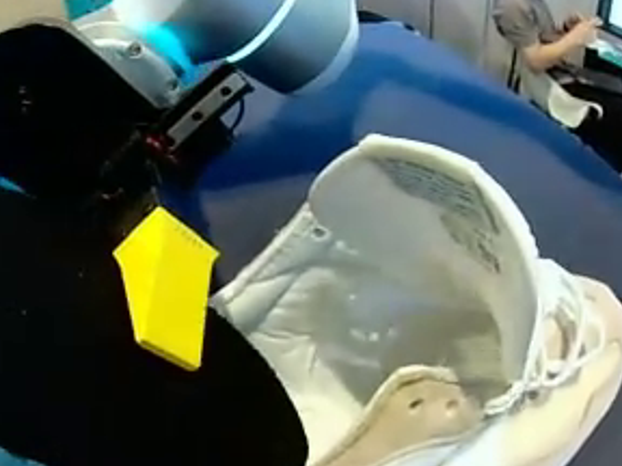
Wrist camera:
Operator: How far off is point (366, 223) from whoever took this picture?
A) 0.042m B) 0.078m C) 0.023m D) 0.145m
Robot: D
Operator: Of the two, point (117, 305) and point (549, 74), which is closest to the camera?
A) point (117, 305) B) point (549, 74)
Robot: A
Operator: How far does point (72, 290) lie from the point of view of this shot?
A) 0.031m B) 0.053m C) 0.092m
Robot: C
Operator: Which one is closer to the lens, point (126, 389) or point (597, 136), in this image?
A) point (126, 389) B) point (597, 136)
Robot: A
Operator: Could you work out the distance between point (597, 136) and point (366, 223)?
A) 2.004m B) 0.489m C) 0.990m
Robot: A
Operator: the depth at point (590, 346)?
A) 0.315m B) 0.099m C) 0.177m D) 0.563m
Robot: C
